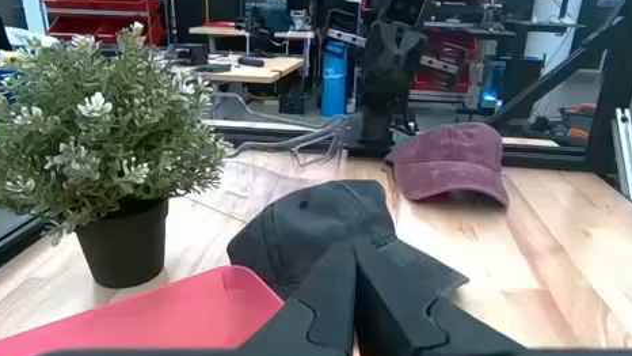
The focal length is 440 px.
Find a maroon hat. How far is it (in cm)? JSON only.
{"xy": [448, 159], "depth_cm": 62.4}
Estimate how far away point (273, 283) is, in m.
0.396
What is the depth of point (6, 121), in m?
0.300
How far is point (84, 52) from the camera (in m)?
0.321
